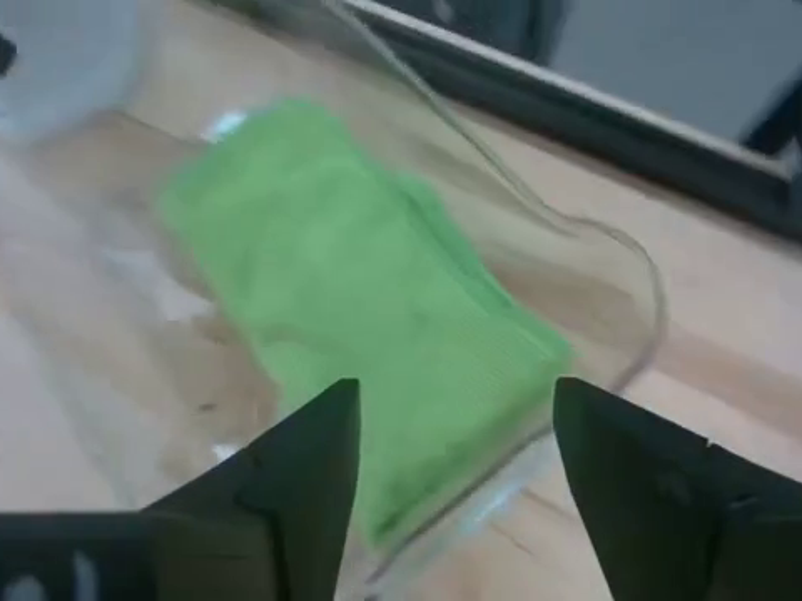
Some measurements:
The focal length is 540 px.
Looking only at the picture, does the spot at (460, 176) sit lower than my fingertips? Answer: Nope.
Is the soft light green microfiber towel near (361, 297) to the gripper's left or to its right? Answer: left
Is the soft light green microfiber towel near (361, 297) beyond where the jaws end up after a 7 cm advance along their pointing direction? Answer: Yep.
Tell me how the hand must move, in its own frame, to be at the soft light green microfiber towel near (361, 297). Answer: 3.3 cm left, 3.1 cm down and 14.4 cm forward.
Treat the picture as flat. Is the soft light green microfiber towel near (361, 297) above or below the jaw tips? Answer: Above.
